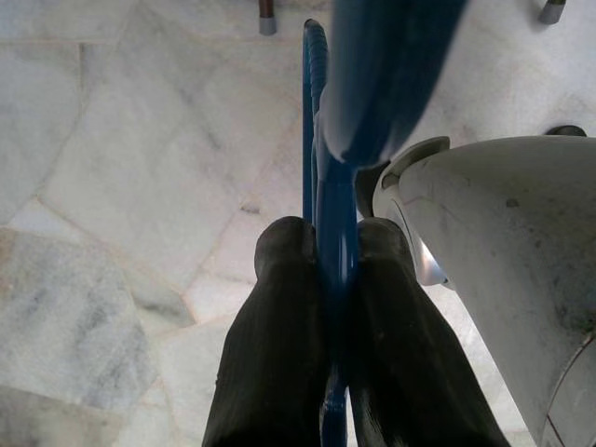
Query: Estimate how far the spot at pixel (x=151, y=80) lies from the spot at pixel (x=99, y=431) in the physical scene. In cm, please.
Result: 67.6 cm.
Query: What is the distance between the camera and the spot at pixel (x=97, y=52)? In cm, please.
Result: 60.8 cm.
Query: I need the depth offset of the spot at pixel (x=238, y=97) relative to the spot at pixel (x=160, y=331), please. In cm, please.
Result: -9.4 cm.
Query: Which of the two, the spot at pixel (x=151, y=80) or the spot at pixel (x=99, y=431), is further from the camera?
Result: The spot at pixel (x=99, y=431).
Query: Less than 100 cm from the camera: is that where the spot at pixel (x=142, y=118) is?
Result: Yep.
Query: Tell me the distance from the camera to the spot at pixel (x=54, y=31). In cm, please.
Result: 61.0 cm.
